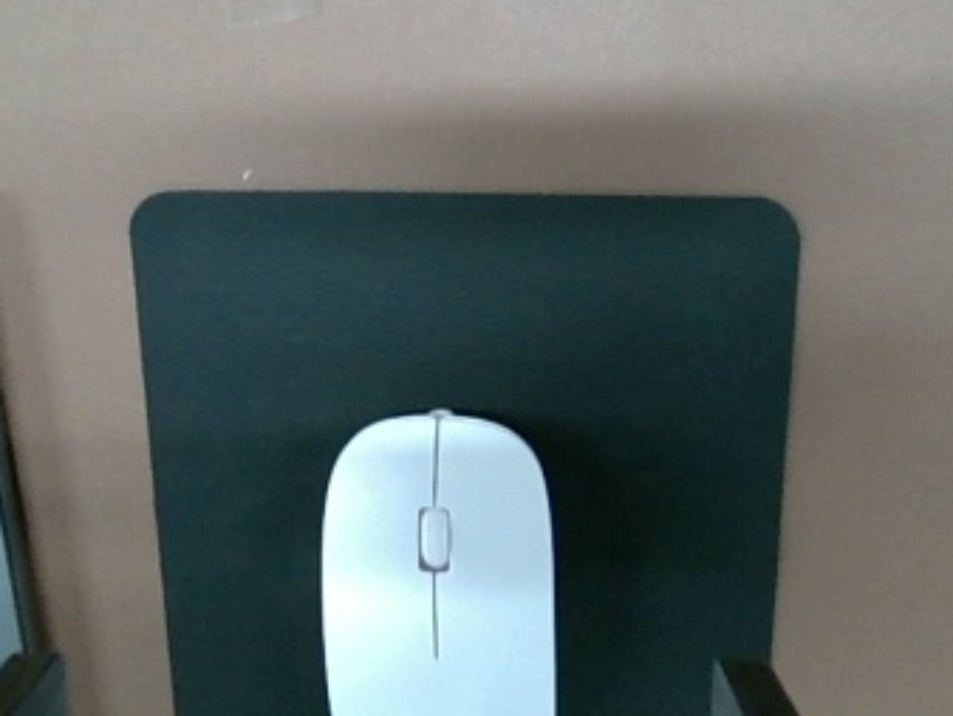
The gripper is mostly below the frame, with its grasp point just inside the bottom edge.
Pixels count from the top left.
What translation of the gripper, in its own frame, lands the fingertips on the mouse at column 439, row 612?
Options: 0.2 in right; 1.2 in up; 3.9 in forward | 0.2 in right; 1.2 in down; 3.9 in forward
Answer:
0.2 in right; 1.2 in down; 3.9 in forward
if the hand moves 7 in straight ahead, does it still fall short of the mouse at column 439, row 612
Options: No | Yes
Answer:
No
